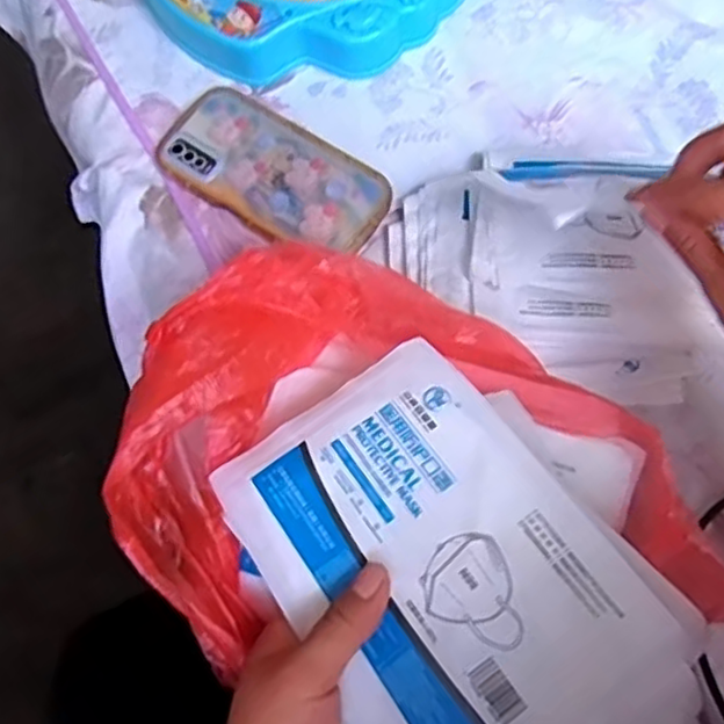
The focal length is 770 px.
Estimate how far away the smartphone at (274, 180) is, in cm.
54.8
